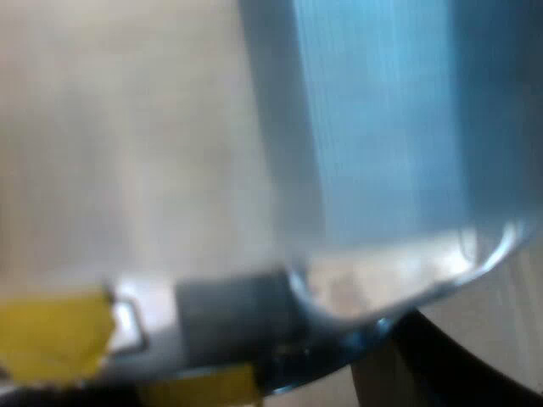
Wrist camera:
> Distance of pixel 311,75 from the lens?
A: 112 mm B: 161 mm
B
> What's the depth to pixel 296,75?
A: 74 mm B: 15 mm C: 161 mm D: 34 mm
C
> I want to know how far pixel 311,75 is from pixel 296,75. Measure in millimeters.
5 mm
